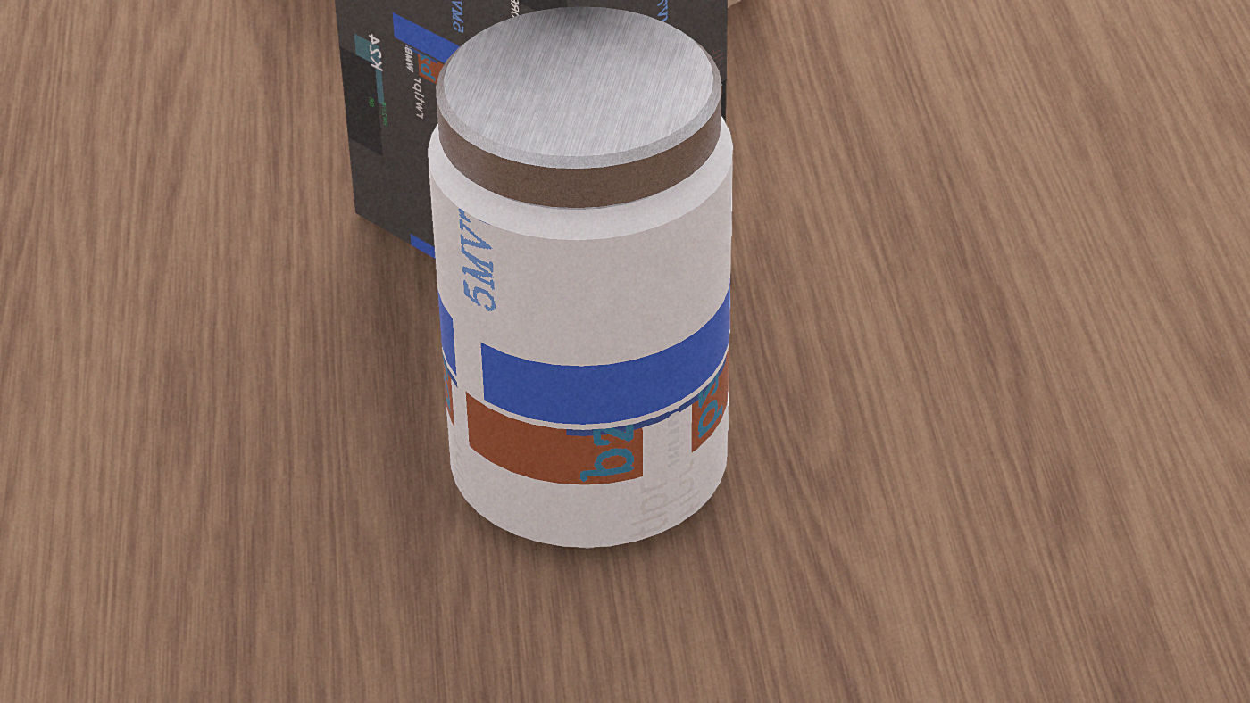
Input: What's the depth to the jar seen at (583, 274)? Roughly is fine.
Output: 60 cm
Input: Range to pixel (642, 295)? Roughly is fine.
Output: 61 cm
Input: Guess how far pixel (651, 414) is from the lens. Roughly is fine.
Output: 63 cm
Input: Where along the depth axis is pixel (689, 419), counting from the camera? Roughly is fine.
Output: 64 cm
